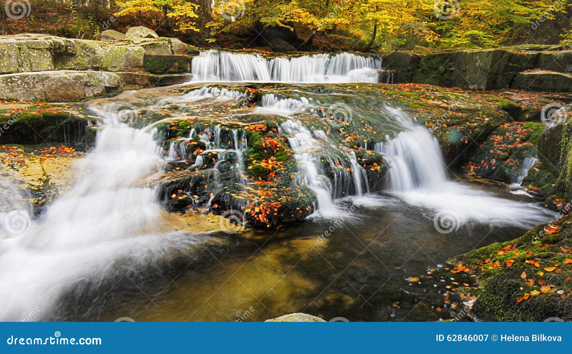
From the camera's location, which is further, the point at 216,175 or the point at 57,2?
the point at 57,2

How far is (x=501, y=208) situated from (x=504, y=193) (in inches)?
46.6

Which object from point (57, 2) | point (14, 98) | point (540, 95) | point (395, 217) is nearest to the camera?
point (395, 217)

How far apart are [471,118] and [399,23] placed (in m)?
8.47

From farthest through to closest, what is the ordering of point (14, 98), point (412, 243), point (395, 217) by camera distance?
point (14, 98) > point (395, 217) > point (412, 243)

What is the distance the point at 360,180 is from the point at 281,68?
8.61 m

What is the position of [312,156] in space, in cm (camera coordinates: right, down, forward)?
(61, -46, 771)

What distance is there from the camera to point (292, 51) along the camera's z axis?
1753 cm

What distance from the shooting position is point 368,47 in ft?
60.2

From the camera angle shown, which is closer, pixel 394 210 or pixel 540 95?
pixel 394 210

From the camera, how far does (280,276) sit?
4.88 metres

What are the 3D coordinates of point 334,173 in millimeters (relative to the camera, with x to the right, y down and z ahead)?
(1080, -83, 7566)

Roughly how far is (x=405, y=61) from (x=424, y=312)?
41.7 feet

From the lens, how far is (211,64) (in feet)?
46.1

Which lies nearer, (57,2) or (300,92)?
(300,92)

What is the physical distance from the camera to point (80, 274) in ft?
16.2

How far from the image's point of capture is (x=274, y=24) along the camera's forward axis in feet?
55.3

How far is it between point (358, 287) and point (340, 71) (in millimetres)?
12215

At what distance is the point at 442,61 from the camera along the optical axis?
13695 mm

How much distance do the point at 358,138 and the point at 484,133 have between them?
411 cm

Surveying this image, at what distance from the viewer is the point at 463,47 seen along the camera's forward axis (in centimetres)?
1644

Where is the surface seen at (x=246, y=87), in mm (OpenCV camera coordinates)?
(-1345, -3089, 11750)

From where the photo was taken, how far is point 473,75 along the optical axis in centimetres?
1288
